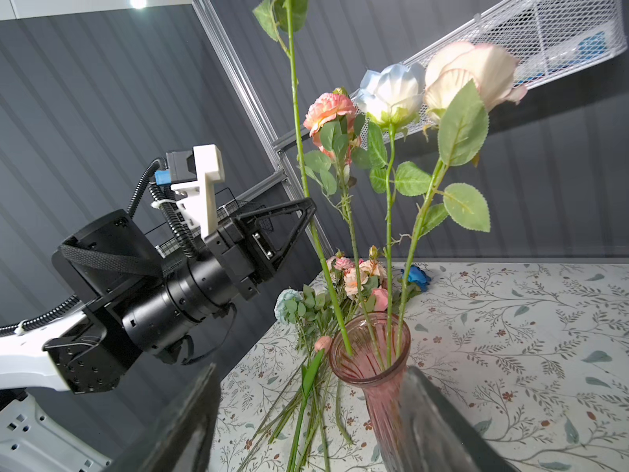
Q1. What is the distance between the camera and the spot at pixel x=247, y=419?
A1. 0.592 metres

Q2. what's the real distance the spot at pixel x=365, y=356 to the spot at pixel x=57, y=239
A2. 0.705 metres

Q3. Say how much deeper the spot at pixel x=313, y=391 sits than the spot at pixel x=365, y=356.
A3. 0.220 metres

Q4. Give an estimate of the distance between the spot at pixel x=41, y=323 and the spot at pixel x=65, y=92.
A4. 0.592 metres

